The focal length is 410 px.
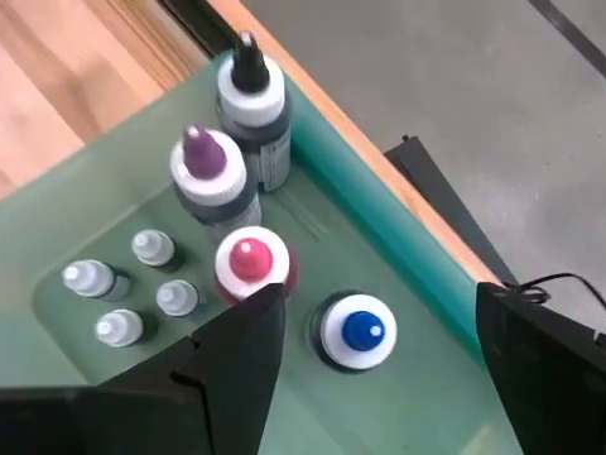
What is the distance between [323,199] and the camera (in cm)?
26.0

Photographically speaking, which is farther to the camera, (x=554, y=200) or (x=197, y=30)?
(x=554, y=200)

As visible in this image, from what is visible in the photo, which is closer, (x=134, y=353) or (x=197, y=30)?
(x=134, y=353)

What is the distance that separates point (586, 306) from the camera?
1000 mm

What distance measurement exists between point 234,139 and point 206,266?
93 millimetres

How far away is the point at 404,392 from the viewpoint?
23.8cm

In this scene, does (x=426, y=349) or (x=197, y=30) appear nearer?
(x=426, y=349)

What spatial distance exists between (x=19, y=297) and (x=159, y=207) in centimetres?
8.8

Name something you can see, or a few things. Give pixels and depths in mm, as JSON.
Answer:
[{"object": "blue-capped bottle", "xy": [359, 331], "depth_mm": 141}]

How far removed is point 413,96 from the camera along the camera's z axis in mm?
1146

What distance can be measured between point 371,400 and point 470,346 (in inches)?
2.68

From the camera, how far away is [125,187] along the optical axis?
261 millimetres

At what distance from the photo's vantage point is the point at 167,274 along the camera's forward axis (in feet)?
0.822

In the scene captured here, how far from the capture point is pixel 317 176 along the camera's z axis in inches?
10.01

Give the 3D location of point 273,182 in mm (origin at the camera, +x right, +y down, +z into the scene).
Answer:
(-17, -26, 244)

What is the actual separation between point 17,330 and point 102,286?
0.219 ft

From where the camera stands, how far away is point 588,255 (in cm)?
104.1

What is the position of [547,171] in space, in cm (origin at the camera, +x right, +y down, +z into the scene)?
(69.8, -16.1, 109.8)
